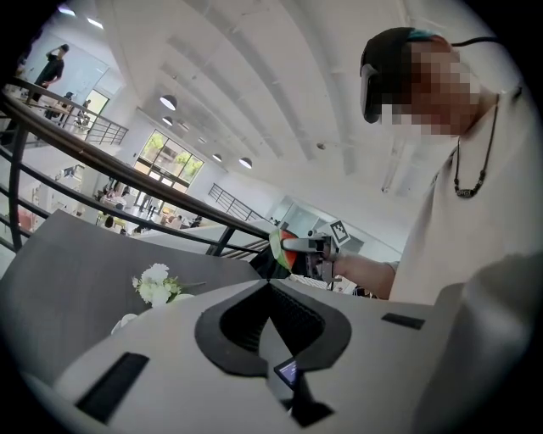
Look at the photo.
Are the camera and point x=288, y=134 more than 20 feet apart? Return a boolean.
False
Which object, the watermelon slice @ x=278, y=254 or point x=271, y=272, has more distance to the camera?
Point x=271, y=272.
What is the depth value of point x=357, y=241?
12.4 feet.
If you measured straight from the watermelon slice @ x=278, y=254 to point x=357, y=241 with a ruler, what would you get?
15.2 feet.
